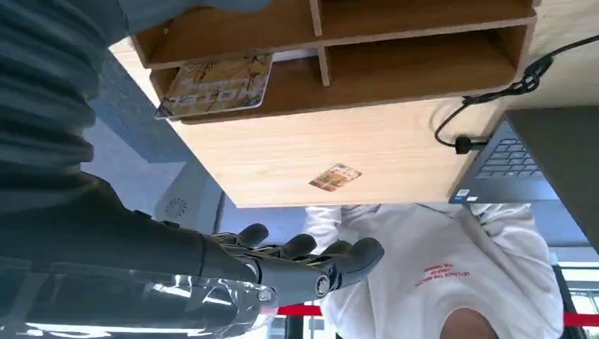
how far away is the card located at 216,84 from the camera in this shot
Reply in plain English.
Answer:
About 15.1 centimetres.
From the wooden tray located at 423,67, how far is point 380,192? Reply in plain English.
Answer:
Around 42.2 centimetres.
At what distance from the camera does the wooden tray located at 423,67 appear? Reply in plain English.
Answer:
16.6 centimetres, roughly.
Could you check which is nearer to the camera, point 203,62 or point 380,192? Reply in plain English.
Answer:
Point 203,62 is closest.
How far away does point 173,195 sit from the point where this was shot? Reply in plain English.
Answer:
131.6 centimetres or so.
